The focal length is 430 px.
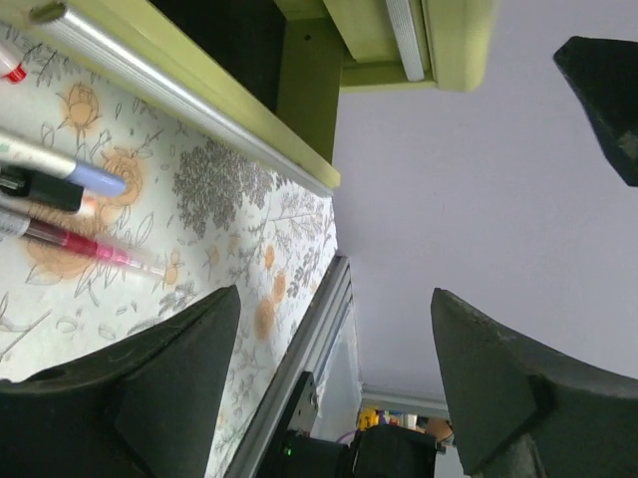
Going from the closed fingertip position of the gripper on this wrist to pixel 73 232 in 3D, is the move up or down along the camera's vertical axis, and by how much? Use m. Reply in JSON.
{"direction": "up", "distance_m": 0.023}

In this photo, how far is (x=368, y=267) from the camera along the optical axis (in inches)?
26.15

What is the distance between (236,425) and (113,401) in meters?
0.310

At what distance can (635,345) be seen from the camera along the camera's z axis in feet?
1.976

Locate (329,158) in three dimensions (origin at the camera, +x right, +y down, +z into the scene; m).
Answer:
(0.008, -0.061, 0.328)

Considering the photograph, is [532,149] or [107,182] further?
[532,149]

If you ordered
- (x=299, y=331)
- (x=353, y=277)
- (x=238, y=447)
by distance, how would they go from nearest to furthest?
1. (x=238, y=447)
2. (x=299, y=331)
3. (x=353, y=277)

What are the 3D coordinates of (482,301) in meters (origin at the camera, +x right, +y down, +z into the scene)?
(0.249, 0.095, 0.637)

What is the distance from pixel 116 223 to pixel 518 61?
0.443 meters

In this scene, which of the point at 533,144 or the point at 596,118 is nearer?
the point at 596,118

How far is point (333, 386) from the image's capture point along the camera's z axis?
61.6 centimetres

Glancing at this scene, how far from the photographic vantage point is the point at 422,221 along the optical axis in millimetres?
597

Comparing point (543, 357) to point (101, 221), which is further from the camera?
point (101, 221)

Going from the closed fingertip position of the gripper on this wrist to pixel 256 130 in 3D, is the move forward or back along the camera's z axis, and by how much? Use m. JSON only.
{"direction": "forward", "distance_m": 0.058}

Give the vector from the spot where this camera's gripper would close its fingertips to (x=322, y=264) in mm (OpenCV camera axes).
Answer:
(0, 12, 401)

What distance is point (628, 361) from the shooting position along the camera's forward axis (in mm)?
622

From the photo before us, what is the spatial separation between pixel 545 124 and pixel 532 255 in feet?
0.598

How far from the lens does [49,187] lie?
0.568 ft

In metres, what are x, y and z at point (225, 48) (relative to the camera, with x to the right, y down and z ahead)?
(-0.060, -0.124, 0.281)

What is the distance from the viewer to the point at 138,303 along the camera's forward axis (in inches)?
9.46

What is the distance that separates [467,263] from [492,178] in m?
0.135

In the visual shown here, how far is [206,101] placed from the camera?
6.68 inches

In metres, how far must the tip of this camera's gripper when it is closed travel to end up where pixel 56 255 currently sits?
0.128

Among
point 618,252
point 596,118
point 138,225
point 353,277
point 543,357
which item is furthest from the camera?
point 353,277

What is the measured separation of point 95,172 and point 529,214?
514 millimetres

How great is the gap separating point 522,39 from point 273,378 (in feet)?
1.444

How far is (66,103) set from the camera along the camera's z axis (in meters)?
0.194
